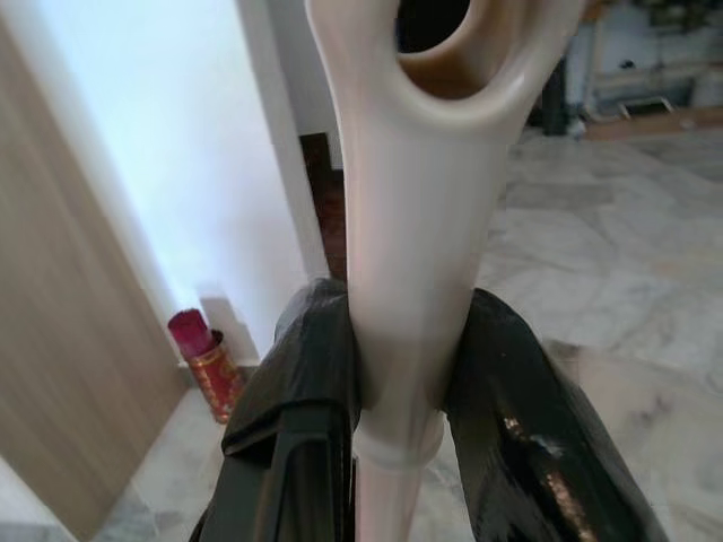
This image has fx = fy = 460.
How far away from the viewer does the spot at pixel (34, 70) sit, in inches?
34.4
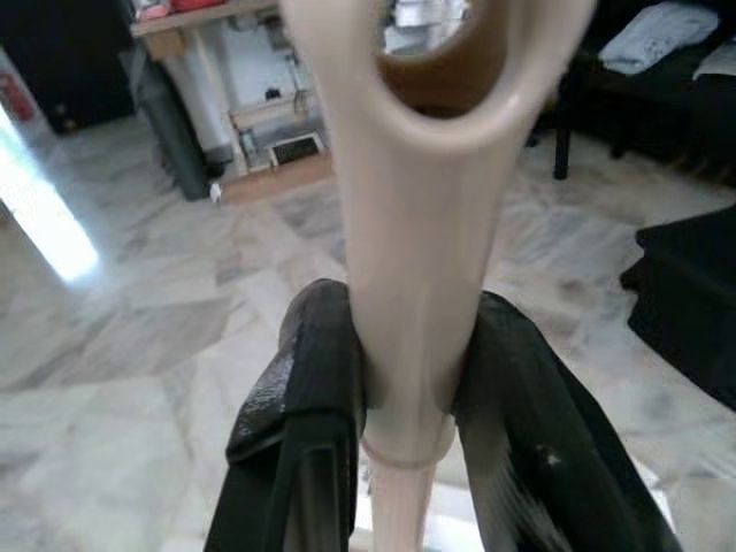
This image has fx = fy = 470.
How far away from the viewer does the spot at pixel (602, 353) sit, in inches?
39.8
